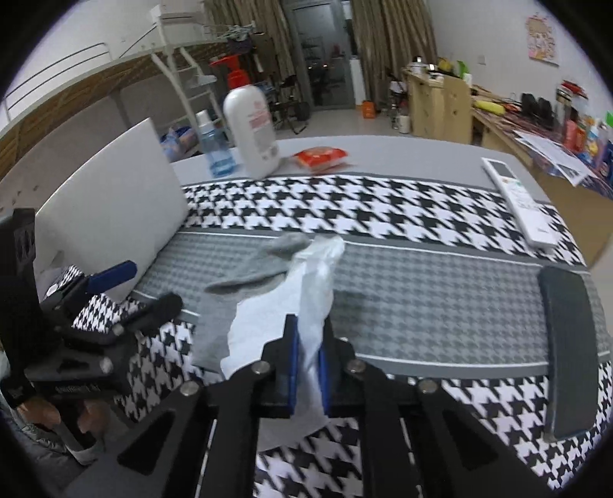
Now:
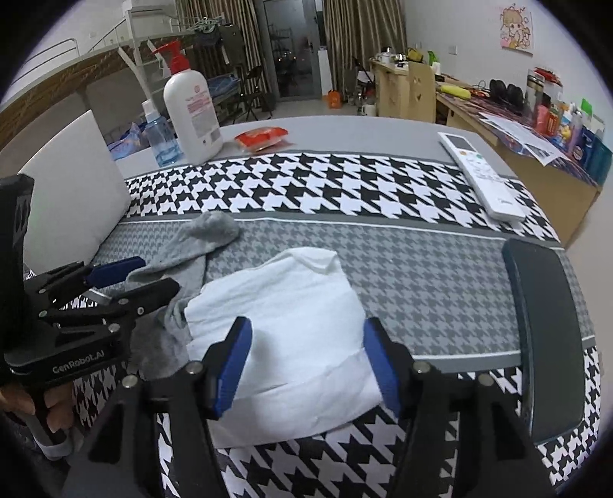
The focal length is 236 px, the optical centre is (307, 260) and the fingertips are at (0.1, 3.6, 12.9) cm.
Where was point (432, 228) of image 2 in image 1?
[482, 255]
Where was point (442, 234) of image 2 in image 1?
[490, 261]
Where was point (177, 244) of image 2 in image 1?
[257, 261]
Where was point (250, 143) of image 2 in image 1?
[312, 162]
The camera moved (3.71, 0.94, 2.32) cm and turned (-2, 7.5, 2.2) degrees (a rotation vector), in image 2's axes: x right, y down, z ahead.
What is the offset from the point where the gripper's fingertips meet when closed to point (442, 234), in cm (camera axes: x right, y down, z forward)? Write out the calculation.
Same point in image 1: (490, 261)
Lens distortion: too large to triangulate
Depth by eye ≈ 17.0 cm
Right of the camera ≈ 11.2 cm
Down from the camera ≈ -2.2 cm
Offset = (right, down, depth) - fingertips = (11.2, -2.2, 17.0) - (0.1, 3.6, 12.9) = (11.1, -5.8, 4.1) cm
Would closing now pinch that exact spot? no
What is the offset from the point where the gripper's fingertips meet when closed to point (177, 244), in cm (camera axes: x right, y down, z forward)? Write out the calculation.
Same point in image 1: (257, 261)
Lens distortion: too large to triangulate
Depth by eye ≈ 17.5 cm
Right of the camera ≈ -10.8 cm
Down from the camera ≈ -1.4 cm
Offset = (right, down, depth) - fingertips = (-10.8, -1.4, 17.5) - (0.1, 3.6, 12.9) = (-10.9, -5.0, 4.6) cm
Would closing now pinch that exact spot? no
